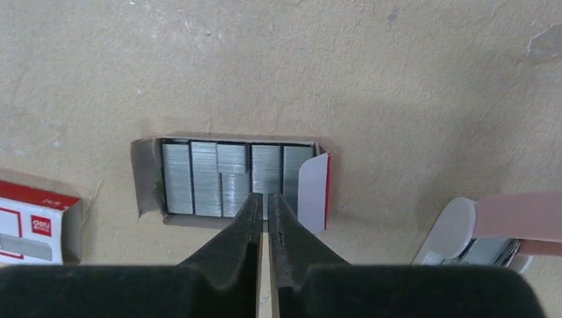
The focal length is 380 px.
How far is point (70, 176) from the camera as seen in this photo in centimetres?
17.8

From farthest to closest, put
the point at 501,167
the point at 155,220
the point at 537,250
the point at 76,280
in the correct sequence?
1. the point at 155,220
2. the point at 501,167
3. the point at 537,250
4. the point at 76,280

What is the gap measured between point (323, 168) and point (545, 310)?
0.13m

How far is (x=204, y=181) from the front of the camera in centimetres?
16.5

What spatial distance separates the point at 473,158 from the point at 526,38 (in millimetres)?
49

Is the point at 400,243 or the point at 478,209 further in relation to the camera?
the point at 400,243

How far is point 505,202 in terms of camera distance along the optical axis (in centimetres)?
13.1

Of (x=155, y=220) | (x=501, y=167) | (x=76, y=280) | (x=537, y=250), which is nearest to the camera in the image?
(x=76, y=280)

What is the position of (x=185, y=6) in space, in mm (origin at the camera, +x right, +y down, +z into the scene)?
(-38, -61, 150)

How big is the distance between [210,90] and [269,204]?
0.192 feet

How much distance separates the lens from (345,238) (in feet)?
0.57

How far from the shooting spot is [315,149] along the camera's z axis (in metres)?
0.16

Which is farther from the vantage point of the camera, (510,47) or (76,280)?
(510,47)

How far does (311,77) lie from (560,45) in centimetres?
9.3

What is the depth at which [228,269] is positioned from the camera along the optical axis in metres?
0.07

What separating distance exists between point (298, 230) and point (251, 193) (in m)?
0.05

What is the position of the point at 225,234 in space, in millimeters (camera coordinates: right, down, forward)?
(-15, 20, 98)

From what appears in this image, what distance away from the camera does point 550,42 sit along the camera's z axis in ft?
0.47

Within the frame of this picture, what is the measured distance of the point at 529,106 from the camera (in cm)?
15.0

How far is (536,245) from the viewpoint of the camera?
136 millimetres

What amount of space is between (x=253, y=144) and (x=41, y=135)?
102 mm

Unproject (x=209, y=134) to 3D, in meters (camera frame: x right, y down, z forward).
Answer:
(-0.032, -0.011, 0.165)

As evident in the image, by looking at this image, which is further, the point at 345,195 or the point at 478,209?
the point at 345,195
